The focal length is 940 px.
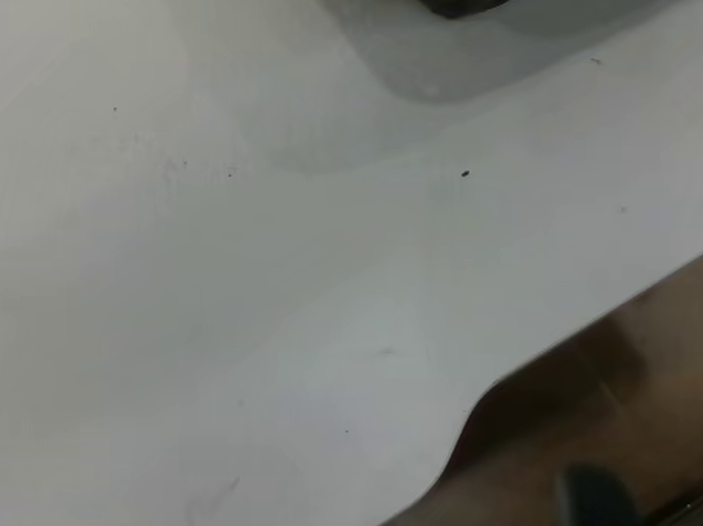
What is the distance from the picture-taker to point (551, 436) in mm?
1161

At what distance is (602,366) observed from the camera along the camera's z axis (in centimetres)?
118.9

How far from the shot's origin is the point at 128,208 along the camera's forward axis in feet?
1.397

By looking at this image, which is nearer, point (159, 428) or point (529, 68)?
point (159, 428)

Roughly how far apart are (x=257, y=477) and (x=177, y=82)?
0.185m

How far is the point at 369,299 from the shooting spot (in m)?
0.412

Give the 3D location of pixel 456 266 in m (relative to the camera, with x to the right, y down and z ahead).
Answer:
(0.046, 0.002, 0.416)

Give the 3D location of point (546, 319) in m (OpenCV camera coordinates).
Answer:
(0.085, 0.025, 0.409)

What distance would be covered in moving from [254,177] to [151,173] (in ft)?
0.151

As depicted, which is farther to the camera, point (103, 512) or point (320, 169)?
point (320, 169)

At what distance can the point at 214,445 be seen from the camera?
1.293 feet

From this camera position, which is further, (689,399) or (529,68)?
(689,399)

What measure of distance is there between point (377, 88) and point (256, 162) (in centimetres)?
6.6

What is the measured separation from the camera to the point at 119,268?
16.44 inches

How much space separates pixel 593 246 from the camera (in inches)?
16.48

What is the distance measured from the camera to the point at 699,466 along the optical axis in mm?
1155

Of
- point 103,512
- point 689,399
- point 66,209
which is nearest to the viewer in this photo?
point 103,512

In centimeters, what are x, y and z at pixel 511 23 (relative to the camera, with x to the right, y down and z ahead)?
(7.6, -11.3, 45.2)

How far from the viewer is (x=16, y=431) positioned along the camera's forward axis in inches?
15.63

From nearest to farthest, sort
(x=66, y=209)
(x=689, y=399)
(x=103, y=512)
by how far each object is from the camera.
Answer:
1. (x=103, y=512)
2. (x=66, y=209)
3. (x=689, y=399)

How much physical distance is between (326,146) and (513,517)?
814 mm

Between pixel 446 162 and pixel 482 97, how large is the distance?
0.120 feet

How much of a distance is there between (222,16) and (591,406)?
859 mm
